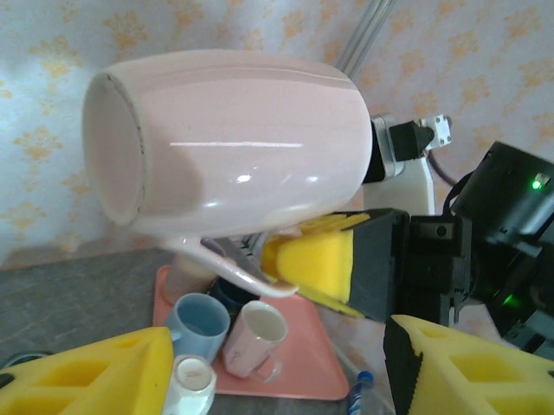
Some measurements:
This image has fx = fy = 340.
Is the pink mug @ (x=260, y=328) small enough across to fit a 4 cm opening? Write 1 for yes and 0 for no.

0

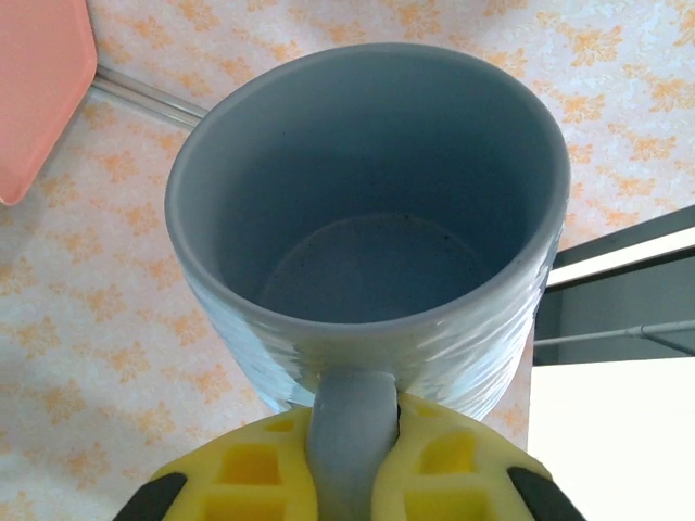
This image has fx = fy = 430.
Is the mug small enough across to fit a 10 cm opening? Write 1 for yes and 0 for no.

1

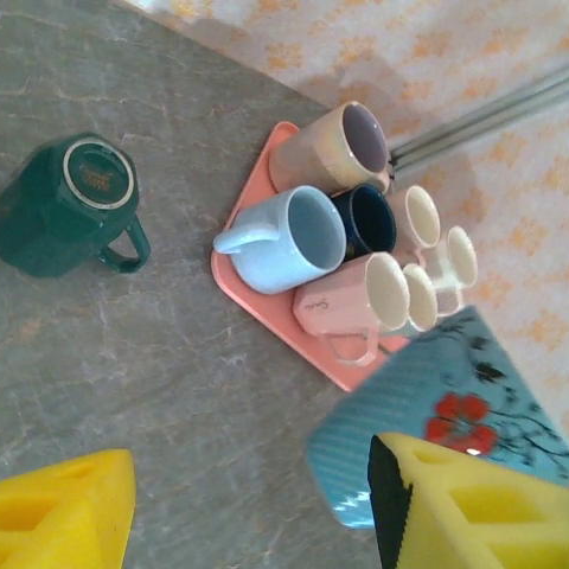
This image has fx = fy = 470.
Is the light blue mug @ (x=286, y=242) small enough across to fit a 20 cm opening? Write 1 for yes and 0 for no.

1

